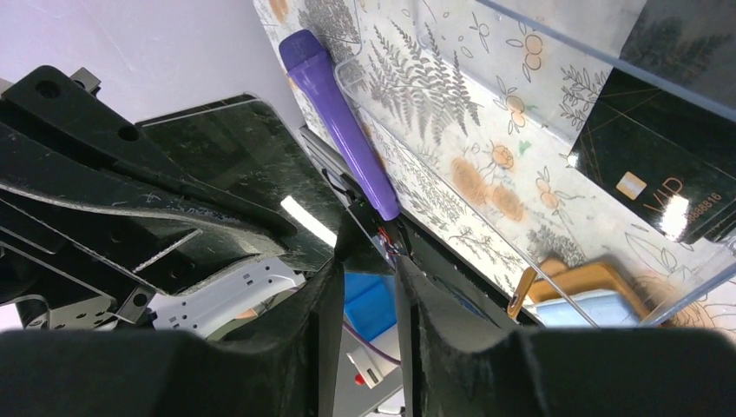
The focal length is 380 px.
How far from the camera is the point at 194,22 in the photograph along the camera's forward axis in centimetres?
61.2

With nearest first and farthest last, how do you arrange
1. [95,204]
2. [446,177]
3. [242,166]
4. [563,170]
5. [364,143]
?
[242,166] < [95,204] < [563,170] < [446,177] < [364,143]

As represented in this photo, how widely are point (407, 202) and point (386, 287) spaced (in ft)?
1.57

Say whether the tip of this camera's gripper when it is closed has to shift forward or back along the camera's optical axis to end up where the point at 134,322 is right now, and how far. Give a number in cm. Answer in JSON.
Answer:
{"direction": "forward", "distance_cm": 2.8}

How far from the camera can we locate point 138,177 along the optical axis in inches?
5.88

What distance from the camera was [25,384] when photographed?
0.03 meters

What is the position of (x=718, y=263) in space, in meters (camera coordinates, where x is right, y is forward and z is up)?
(0.140, 0.150, -0.021)

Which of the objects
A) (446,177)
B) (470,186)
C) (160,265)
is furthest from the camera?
(446,177)

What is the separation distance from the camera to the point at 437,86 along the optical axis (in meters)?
0.26

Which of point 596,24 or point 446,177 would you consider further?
point 446,177

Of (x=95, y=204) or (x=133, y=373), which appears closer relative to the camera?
(x=133, y=373)

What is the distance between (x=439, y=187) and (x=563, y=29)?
199 mm

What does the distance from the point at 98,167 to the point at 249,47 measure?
1.965 ft

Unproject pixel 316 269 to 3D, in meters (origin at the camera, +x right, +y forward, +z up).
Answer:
(-0.023, 0.159, -0.024)

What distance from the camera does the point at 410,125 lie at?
0.33 metres

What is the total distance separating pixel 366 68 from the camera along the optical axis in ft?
1.12

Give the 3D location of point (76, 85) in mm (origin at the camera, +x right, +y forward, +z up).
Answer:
(-123, 154, 53)

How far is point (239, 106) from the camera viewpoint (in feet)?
0.30

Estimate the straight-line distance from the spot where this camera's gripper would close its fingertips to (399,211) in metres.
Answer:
0.33

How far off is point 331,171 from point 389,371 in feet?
1.46

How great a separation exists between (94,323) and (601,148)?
333 millimetres

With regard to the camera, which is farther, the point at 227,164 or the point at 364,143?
the point at 364,143

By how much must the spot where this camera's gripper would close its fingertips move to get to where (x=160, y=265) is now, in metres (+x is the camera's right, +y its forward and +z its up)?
(-0.098, 0.024, -0.006)

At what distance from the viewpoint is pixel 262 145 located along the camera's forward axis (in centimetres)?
10.3

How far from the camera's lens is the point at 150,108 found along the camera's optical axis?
2.098ft

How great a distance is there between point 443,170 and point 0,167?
269 mm

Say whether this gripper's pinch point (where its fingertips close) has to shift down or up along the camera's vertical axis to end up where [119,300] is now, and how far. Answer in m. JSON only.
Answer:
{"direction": "down", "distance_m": 0.023}
